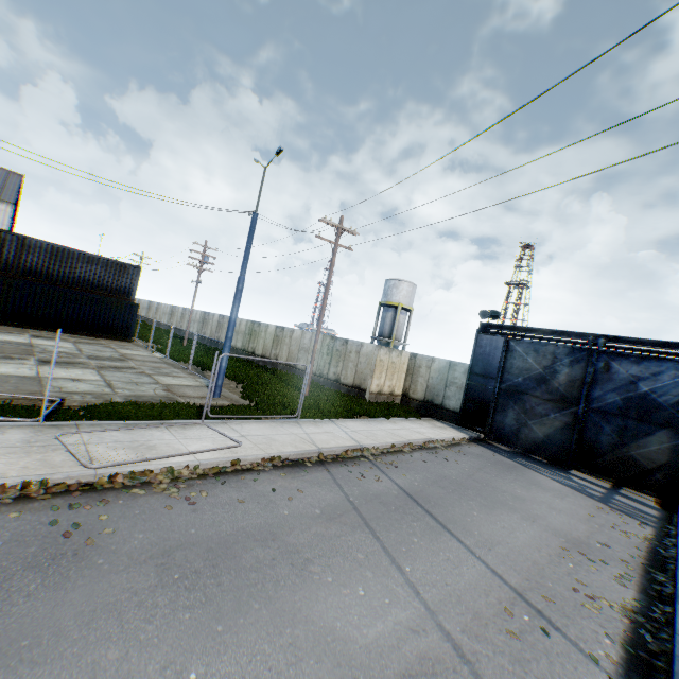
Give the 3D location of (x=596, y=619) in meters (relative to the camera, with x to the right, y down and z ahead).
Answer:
(4.09, 4.45, 5.40)

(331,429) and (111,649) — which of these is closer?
(111,649)

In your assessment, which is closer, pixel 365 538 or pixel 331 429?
pixel 365 538

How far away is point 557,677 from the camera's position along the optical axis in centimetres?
415

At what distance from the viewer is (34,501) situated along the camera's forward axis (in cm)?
537

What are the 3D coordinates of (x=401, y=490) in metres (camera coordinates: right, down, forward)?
(1.63, 3.96, 8.90)

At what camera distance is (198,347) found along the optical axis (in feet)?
105

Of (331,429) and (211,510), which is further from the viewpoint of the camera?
(331,429)

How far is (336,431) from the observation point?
1270 cm

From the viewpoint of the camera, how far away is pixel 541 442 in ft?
54.3

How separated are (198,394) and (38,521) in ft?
29.9

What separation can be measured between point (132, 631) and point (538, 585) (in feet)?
20.7

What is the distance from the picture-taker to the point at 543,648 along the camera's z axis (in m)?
4.56

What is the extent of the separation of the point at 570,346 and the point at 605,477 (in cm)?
591

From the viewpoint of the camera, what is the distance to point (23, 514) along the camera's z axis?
5031 mm

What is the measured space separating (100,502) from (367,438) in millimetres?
8576

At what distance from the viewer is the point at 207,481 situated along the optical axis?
7.21 metres

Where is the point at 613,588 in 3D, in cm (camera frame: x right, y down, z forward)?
(517, 469, 639)

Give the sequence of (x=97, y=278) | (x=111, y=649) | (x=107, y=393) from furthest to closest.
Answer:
1. (x=97, y=278)
2. (x=107, y=393)
3. (x=111, y=649)

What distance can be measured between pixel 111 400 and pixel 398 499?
9.05 m

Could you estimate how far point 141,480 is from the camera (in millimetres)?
6668

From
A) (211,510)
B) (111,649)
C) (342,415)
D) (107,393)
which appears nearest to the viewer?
(111,649)

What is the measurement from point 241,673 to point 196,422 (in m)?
7.53
